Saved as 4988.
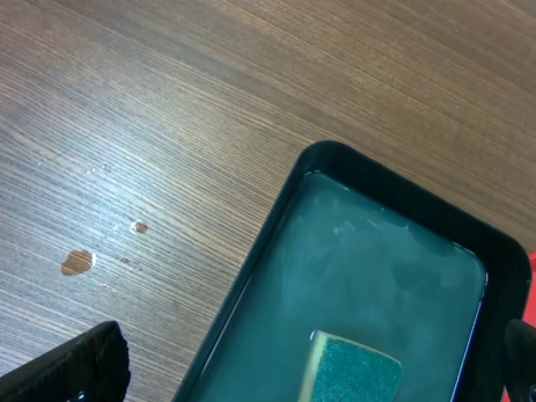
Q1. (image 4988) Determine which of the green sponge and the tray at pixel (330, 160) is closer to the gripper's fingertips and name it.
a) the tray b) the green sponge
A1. b)

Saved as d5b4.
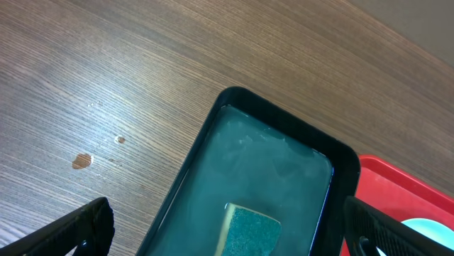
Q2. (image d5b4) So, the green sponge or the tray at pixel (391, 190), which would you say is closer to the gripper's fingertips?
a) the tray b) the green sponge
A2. b)

